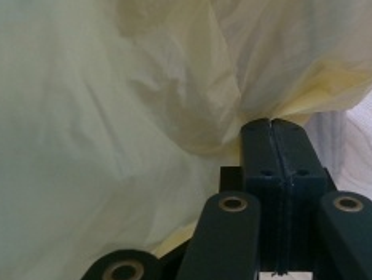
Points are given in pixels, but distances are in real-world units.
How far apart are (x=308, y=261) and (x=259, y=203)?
0.080 ft

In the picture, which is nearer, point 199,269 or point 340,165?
point 199,269

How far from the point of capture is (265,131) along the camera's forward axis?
11.8cm

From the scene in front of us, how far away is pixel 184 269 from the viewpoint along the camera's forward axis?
0.057 meters

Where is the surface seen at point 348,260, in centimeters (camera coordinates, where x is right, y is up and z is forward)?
(2.7, -2.0, 5.5)

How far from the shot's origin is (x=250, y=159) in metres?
0.091

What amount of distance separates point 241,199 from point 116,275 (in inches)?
1.15

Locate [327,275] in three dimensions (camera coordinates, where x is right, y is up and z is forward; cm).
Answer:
(2.9, -2.8, 6.9)

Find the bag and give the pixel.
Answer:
[99, 53]

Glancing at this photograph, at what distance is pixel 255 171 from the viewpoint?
0.276 ft

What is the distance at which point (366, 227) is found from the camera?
60mm

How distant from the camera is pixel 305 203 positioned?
3.15 inches

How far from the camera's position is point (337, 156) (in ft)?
0.861

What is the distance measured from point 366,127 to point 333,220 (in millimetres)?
229

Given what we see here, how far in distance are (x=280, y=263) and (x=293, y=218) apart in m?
0.012

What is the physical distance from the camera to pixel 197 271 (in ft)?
0.184
